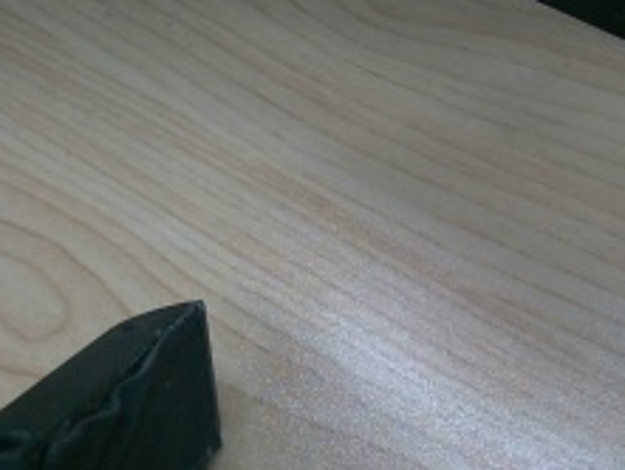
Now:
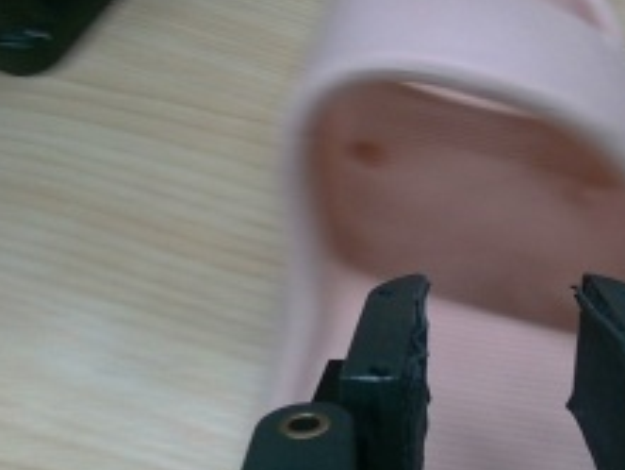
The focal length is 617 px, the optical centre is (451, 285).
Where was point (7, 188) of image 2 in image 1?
out of view
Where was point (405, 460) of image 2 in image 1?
on the gripper
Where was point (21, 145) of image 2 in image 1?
out of view
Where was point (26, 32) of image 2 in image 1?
out of view
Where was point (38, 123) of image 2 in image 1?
out of view
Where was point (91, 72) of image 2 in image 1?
out of view
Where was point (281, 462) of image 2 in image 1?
on the gripper
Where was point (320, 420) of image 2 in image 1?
on the gripper
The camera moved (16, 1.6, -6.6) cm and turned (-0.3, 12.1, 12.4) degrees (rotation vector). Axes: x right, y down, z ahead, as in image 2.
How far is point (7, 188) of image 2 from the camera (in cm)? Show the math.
Same point in image 1: out of view, so can't triangulate
Depth by eye ≈ 18.6 cm
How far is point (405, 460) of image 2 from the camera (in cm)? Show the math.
Same point in image 1: it moves with the camera, so can't triangulate
Depth by eye ≈ 7.6 cm
